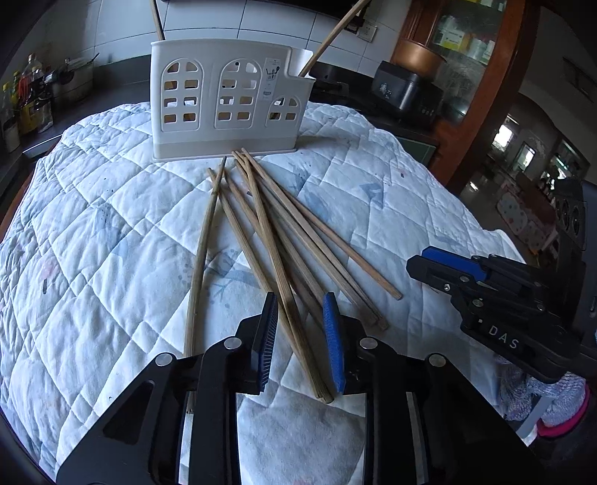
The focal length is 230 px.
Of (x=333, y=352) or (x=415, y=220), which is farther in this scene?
(x=415, y=220)

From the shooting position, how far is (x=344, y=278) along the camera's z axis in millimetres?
169

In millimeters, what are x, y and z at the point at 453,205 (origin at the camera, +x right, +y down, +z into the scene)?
(260, -62, 326)

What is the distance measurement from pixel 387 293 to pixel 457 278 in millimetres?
62

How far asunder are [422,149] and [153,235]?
1.015 m

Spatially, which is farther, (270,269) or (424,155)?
(424,155)

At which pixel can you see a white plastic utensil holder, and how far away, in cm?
(228, 101), 20.2 cm

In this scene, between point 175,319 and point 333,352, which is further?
point 175,319

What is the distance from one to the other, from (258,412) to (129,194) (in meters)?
0.216

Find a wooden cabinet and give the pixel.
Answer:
(466,56)

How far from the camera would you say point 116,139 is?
0.238 meters

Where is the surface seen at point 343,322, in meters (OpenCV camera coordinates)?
(0.018, 0.035, 0.093)

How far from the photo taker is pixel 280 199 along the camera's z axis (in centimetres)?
20.8

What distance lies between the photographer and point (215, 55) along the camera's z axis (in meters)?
0.154

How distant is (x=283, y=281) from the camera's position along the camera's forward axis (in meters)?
0.150

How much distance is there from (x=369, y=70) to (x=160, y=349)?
1408 millimetres

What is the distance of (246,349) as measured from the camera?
0.245 ft

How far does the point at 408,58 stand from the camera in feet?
2.117

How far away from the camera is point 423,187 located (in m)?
0.334
